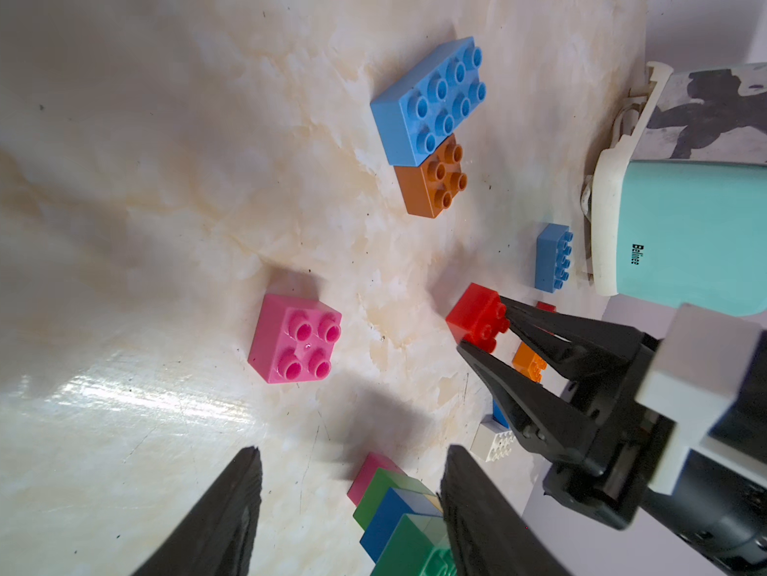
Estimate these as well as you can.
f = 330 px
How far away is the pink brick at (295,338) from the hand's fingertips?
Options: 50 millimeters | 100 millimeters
50 millimeters
